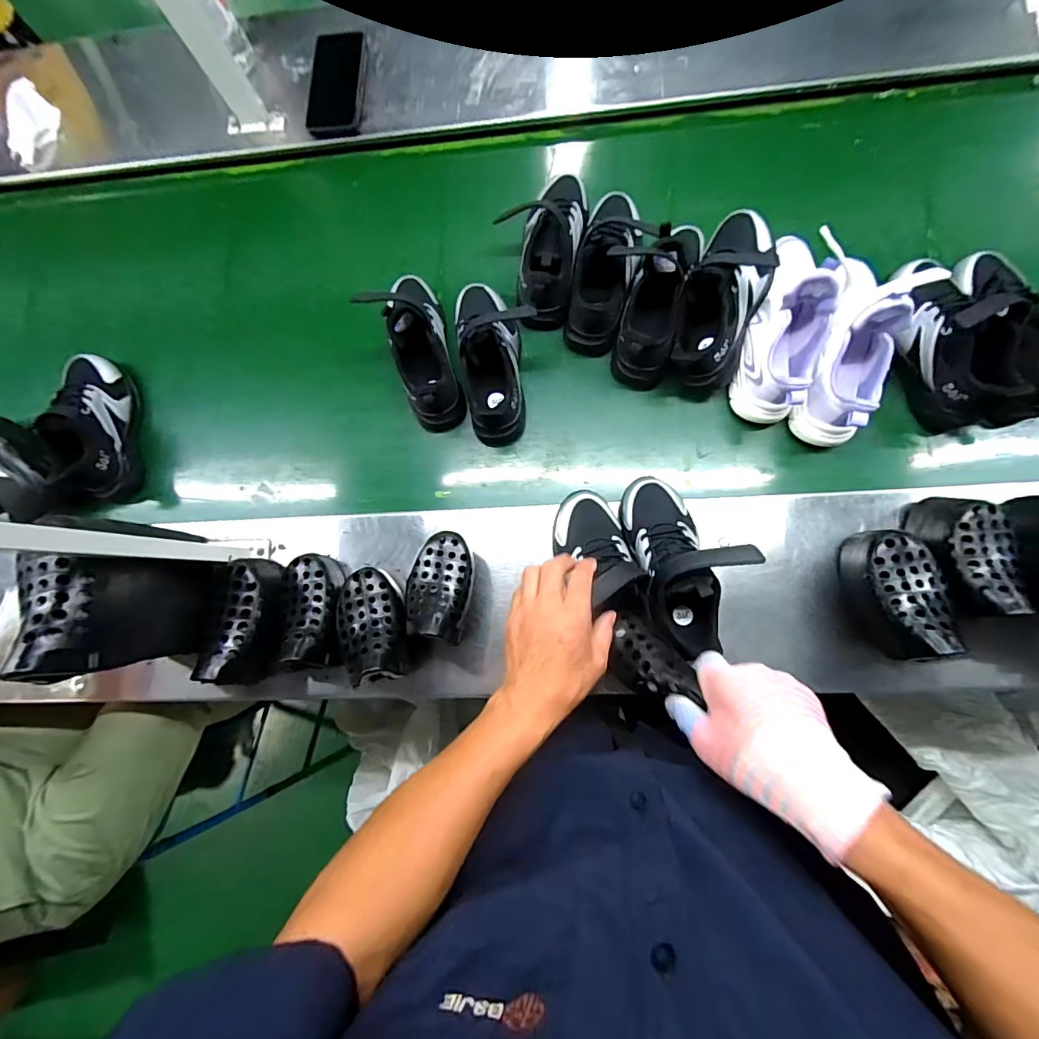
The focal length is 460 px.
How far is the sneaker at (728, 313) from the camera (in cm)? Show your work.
Edges: (757, 213), (685, 388)
Physical size parallel to the image plane ≈ 22.6 cm
Apparent size = √((757 - 685)² + (388 - 213)²) = 189 px
Distance from the camera = focal length × physical size / apparent size = 460 × 22.6 / 189 = 55.0 cm
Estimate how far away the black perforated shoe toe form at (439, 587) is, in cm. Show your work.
Edges: (450, 531), (428, 639)
Physical size parallel to the image plane ≈ 12.3 cm
Apparent size = √((450 - 428)² + (639 - 531)²) = 110 px
Distance from the camera = focal length × physical size / apparent size = 460 × 12.3 / 110 = 51.4 cm
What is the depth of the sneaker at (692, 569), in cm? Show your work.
Edges: (640, 478), (762, 564)
Physical size parallel to the image plane ≈ 16.2 cm
Apparent size = √((762 - 640)² + (564 - 478)²) = 149 px
Distance from the camera = focal length × physical size / apparent size = 460 × 16.2 / 149 = 50.0 cm
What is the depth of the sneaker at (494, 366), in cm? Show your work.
Edges: (495, 292), (484, 444)
Physical size parallel to the image plane ≈ 19.9 cm
Apparent size = √((495 - 484)² + (444 - 292)²) = 152 px
Distance from the camera = focal length × physical size / apparent size = 460 × 19.9 / 152 = 60.2 cm
